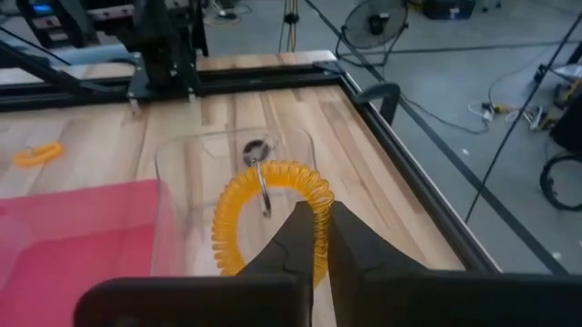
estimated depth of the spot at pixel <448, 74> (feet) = 8.4
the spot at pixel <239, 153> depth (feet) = 1.5
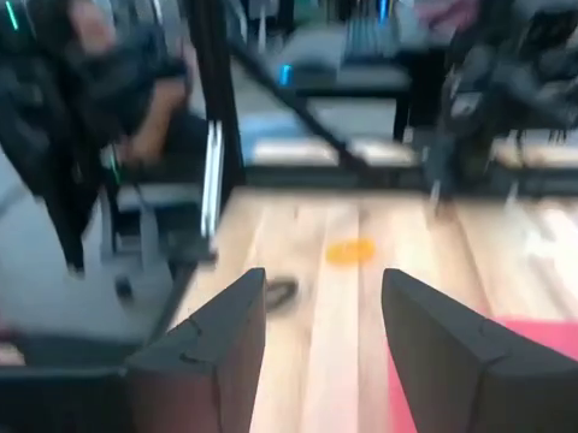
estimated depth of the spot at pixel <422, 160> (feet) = 2.0
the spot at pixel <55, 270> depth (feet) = 5.1
